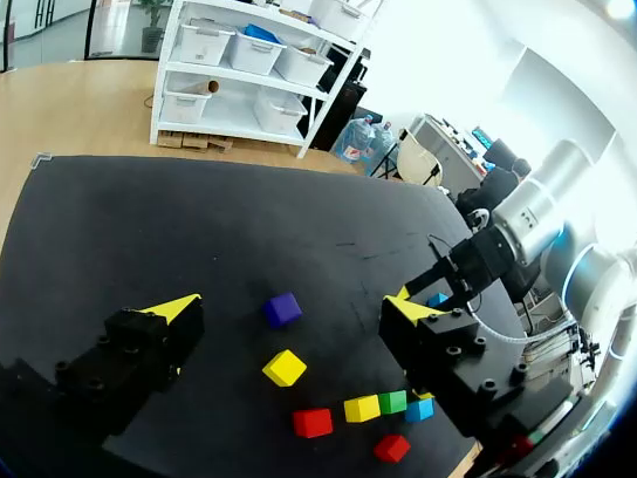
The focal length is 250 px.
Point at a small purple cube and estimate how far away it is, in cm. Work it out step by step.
Location: (281, 309)
Edge pixels: (267, 317), (297, 302)
Apparent span = √((297 - 267)² + (317 - 302)²) = 34 px
Real span ≈ 3.8 cm
Depth = focal length × real span / apparent span = 250 × 3.8 / 34 = 27.9 cm
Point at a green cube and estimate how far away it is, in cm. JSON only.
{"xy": [392, 402], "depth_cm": 21.4}
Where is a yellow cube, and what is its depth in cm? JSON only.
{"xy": [286, 367], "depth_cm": 21.4}
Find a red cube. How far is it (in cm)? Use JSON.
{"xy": [312, 421], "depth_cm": 17.8}
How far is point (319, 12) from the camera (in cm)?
117.3
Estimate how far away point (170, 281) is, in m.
0.25
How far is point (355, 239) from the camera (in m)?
0.43
